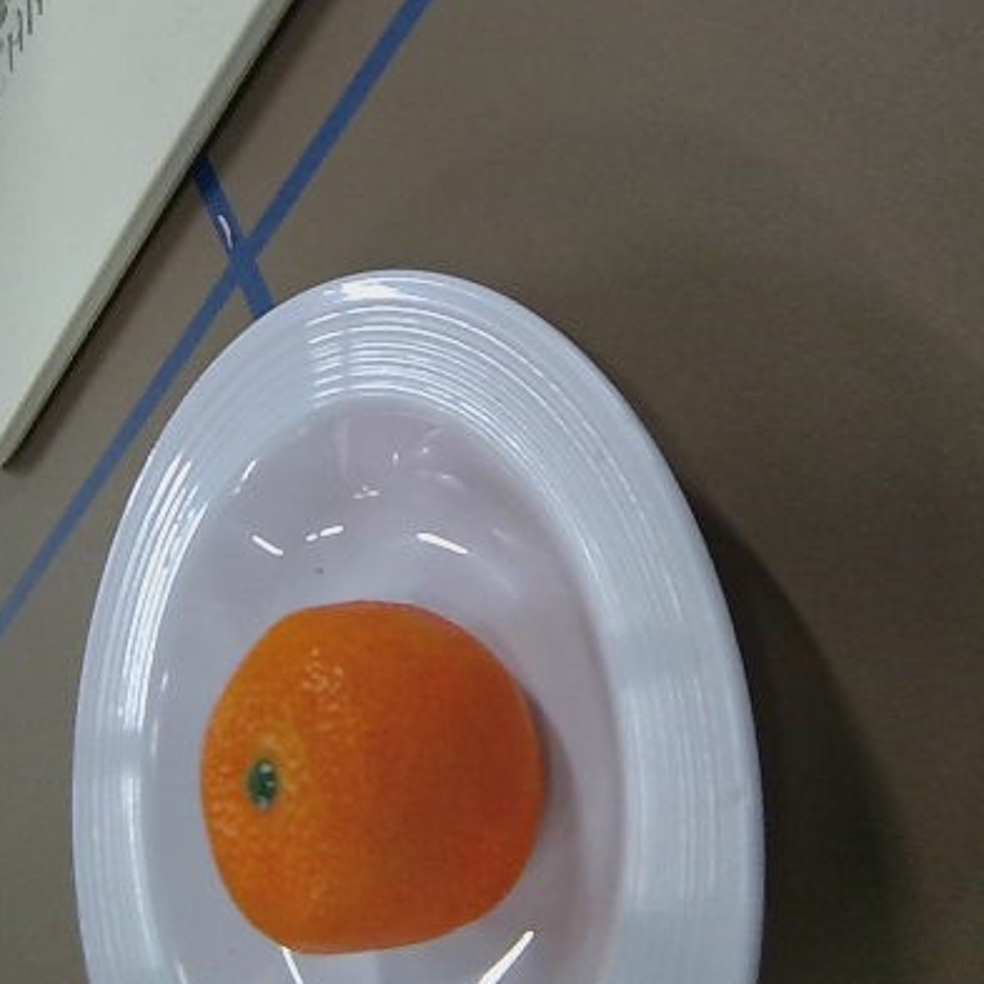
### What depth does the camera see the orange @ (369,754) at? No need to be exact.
Around 21 cm.

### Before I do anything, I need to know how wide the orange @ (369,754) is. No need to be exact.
Somewhere near 7 cm.

